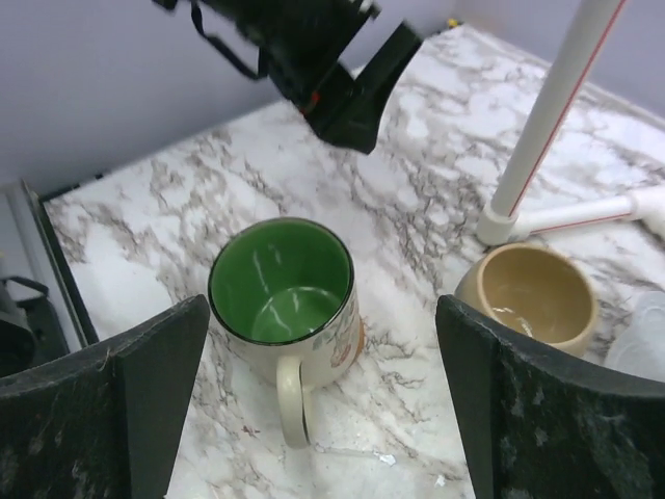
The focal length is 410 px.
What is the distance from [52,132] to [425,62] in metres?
0.529

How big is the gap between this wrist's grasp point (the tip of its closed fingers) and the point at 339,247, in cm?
15.1

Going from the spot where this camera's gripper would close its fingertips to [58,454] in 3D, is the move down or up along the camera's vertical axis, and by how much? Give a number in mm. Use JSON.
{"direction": "down", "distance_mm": 16}

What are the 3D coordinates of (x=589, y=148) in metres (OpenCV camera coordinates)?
(0.327, -0.135, 0.520)

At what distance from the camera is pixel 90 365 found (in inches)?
3.46

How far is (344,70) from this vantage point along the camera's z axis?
0.303 metres

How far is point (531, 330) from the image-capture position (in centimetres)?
34.3

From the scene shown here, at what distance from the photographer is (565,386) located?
67 mm

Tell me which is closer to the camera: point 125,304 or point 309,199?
point 125,304

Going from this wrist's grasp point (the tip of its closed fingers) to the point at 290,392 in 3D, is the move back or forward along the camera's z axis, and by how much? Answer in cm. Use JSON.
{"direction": "forward", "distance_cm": 9.8}

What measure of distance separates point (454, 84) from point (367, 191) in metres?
0.257

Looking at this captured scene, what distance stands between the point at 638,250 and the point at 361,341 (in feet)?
1.044

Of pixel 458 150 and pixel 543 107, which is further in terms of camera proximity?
pixel 458 150

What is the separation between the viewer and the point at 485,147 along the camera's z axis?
0.524m

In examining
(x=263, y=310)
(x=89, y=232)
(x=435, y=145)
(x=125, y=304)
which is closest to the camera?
(x=263, y=310)

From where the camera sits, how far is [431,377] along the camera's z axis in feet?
1.159

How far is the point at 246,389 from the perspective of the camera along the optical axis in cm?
35.0

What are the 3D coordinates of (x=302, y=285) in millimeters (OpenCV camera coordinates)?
(-29, 29, 365)

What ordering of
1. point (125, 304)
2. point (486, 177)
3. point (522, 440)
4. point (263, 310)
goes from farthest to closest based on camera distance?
point (486, 177), point (125, 304), point (263, 310), point (522, 440)

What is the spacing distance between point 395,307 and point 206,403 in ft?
0.624

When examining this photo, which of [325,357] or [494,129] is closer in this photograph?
[325,357]

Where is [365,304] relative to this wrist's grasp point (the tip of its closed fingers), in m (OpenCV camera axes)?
(0.034, 0.030, 0.246)

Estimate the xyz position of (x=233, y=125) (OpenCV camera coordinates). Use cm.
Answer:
(-14.1, -17.5, 55.9)

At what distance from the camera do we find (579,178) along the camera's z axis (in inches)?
19.26

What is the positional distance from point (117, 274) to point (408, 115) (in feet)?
1.360

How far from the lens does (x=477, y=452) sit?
107mm

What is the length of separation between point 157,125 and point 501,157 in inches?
17.95
